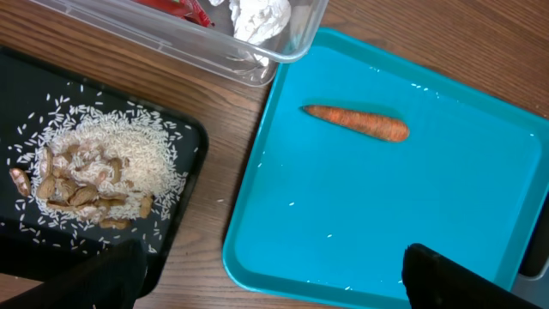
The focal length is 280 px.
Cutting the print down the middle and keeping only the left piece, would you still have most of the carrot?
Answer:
no
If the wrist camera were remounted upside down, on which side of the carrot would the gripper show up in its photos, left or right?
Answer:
right
